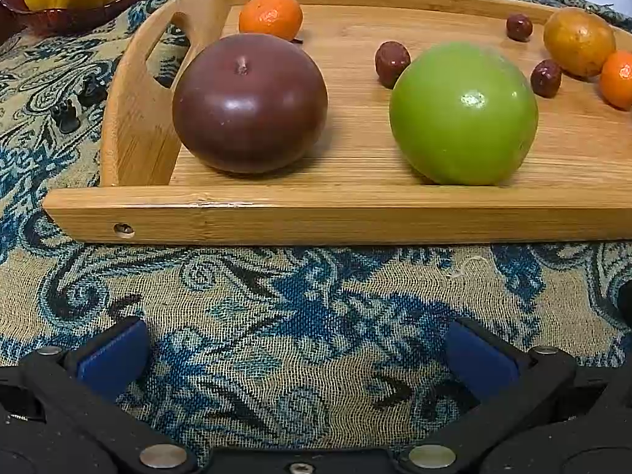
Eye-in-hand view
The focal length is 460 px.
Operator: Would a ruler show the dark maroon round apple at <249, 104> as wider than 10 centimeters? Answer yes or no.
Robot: No
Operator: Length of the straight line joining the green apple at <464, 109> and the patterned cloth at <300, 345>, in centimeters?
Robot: 9.9 centimeters
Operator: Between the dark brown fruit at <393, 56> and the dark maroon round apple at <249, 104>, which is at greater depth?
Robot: The dark brown fruit
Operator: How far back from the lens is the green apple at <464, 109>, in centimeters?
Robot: 15.2 centimeters
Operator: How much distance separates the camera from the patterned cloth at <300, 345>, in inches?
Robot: 5.9 inches
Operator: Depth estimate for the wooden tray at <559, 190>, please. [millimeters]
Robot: 161 millimeters
